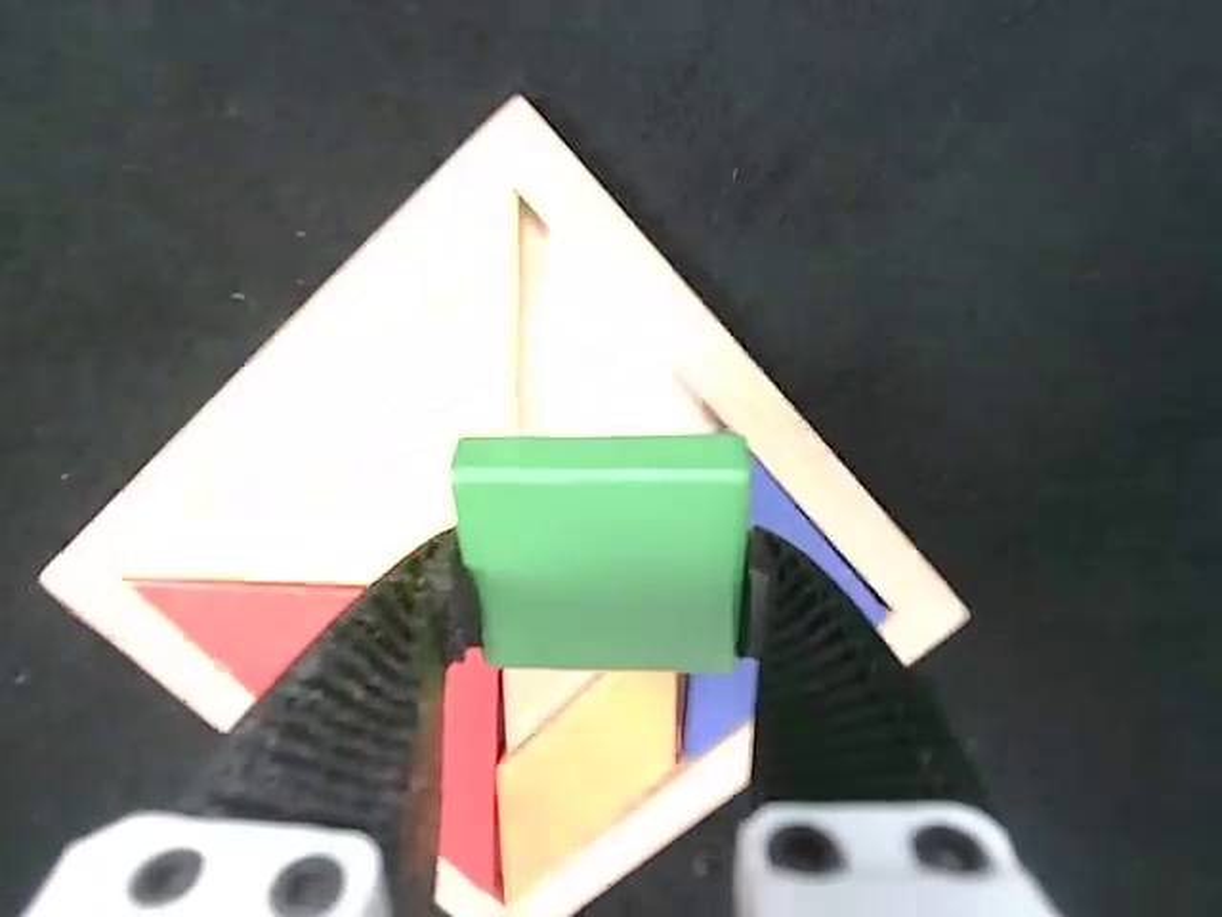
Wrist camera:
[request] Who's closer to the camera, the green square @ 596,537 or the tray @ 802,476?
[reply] green square
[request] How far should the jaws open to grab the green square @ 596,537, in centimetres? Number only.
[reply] 3.9
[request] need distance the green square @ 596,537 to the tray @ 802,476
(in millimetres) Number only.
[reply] 59
